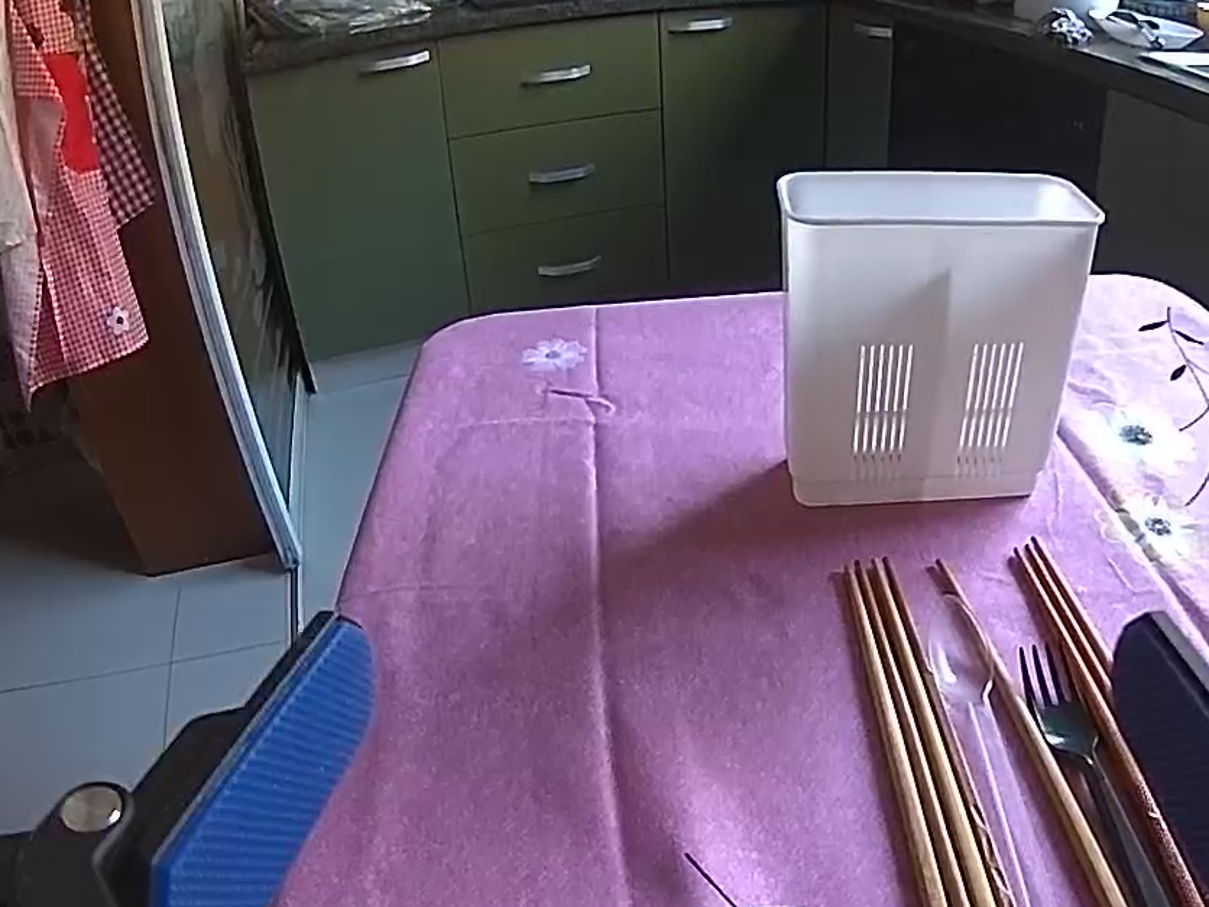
1. How far is it from the black fork near x=1096, y=796 over to the purple flowered tablecloth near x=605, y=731? Answer in a sentence.
Going straight from the black fork to the purple flowered tablecloth covers 0.197 m.
2. Can you estimate how wide the white utensil holder actually is? Answer in a sentence.
The white utensil holder is roughly 0.139 m across.
3. Need the farther of the white utensil holder and the purple flowered tablecloth from the camera. Answer in a sentence.
Ranking the white utensil holder and the purple flowered tablecloth by depth, the farther comes out as the white utensil holder.
